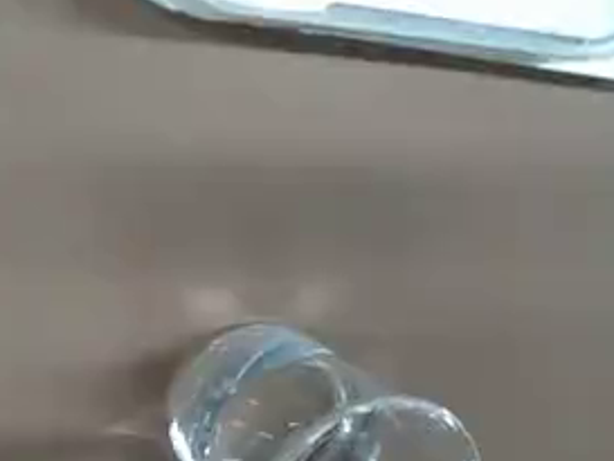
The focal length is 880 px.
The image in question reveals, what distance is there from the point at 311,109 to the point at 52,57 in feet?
0.232

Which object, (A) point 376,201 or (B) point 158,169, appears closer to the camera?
(B) point 158,169

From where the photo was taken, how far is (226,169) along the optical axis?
0.237 metres

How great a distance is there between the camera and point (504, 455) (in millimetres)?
298

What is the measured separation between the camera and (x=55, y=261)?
0.222m

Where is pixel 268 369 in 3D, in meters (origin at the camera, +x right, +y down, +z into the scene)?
(-0.011, 0.039, 0.241)

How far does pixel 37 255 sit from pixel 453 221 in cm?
12.5

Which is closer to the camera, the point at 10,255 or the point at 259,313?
the point at 10,255

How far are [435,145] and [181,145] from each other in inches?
3.10

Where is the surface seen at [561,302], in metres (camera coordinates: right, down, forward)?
(0.086, 0.025, 0.296)

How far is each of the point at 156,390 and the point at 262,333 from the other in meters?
0.034

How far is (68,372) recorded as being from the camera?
228 millimetres

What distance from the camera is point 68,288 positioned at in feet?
0.737

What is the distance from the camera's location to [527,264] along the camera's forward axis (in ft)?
0.942

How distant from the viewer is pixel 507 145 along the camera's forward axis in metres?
0.275

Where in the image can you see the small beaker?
(322, 459)

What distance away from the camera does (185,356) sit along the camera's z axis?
0.793 feet

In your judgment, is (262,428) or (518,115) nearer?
(262,428)
